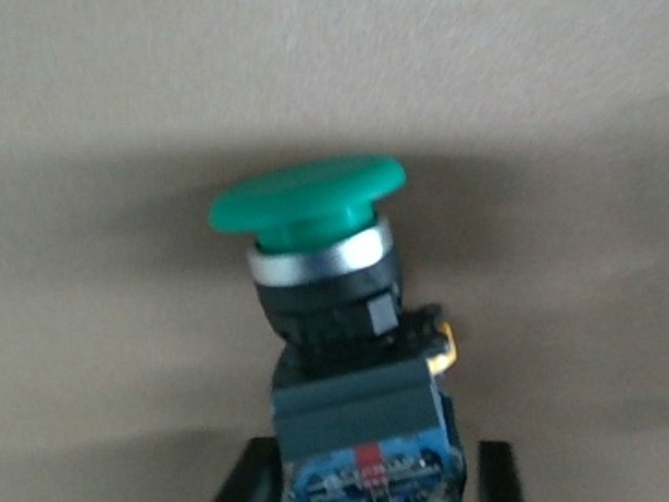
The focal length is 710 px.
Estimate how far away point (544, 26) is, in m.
0.155
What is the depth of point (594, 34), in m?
0.156
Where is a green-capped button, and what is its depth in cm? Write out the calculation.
Pixel: (307, 199)
Endpoints: (214, 227), (400, 186)
Span in the image = √((400 - 214)² + (227 - 186)²) = 190 px
Real span ≈ 3.7 cm
Distance = focal length × real span / span in the image = 710 × 3.7 / 190 = 13.8 cm
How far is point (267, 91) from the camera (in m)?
0.155
